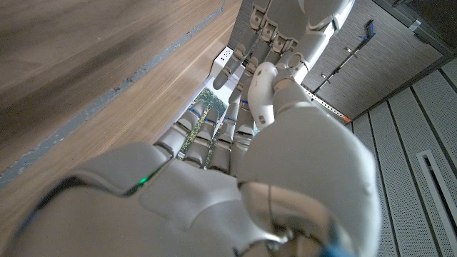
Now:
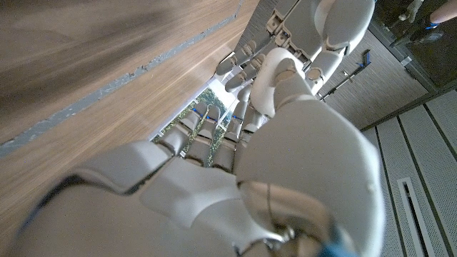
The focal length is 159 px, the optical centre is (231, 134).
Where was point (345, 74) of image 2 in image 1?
[348, 50]
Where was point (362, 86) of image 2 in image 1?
[368, 60]
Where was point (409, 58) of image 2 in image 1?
[418, 22]
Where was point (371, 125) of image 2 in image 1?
[382, 99]
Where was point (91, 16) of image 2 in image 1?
[55, 36]
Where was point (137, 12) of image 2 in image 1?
[108, 24]
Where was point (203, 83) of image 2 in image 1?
[200, 83]
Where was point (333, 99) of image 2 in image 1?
[338, 79]
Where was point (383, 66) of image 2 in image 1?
[390, 35]
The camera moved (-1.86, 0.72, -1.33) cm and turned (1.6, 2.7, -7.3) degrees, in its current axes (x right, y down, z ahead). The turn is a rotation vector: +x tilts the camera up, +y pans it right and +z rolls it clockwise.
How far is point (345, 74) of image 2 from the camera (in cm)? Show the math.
In image 1: (348, 50)
Lens distortion: small, but non-square pixels can throw off triangulation
Estimated depth ~ 160.8 cm
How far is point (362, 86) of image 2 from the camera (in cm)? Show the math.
In image 1: (368, 60)
Lens distortion: small, but non-square pixels can throw off triangulation
Estimated depth ~ 160.9 cm
